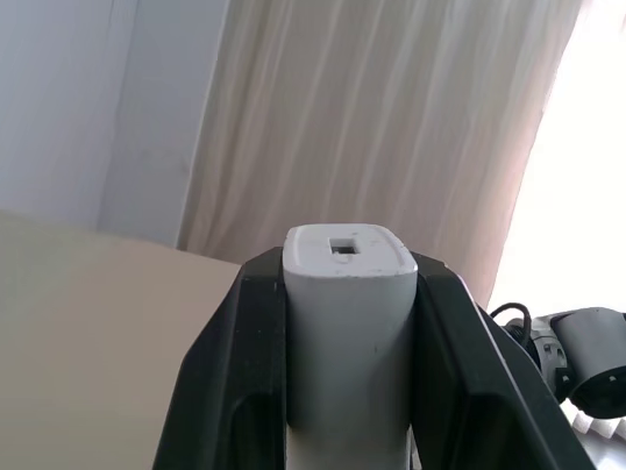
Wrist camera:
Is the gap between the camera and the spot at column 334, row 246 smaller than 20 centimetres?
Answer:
Yes
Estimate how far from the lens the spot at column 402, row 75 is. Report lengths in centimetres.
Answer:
132.8 centimetres
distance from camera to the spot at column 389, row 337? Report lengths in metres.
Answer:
0.072 metres
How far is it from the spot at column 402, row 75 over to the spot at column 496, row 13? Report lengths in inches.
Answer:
12.0 inches
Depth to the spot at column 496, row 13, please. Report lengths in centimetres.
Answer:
129.0 centimetres
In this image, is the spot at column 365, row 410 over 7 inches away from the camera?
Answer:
No
